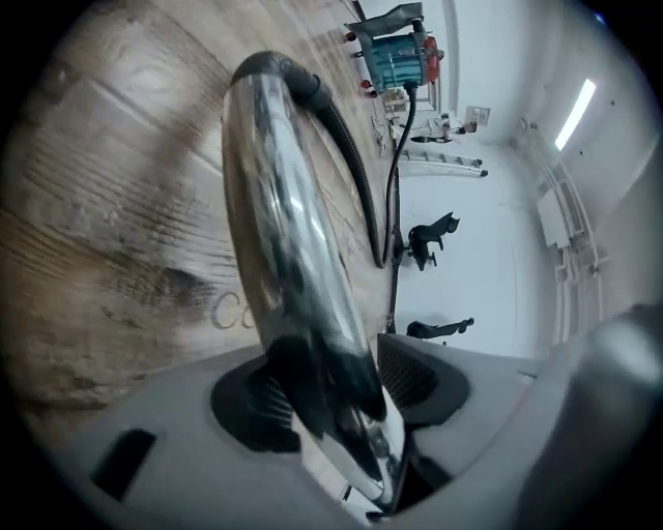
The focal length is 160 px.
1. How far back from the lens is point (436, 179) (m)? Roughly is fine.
2.61 m
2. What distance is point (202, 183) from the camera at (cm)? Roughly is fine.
9 cm
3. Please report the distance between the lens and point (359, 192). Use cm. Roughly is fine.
47 cm
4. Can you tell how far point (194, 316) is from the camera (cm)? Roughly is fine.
9 cm
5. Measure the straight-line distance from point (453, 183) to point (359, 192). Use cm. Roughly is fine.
327 cm
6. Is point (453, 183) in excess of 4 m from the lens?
no
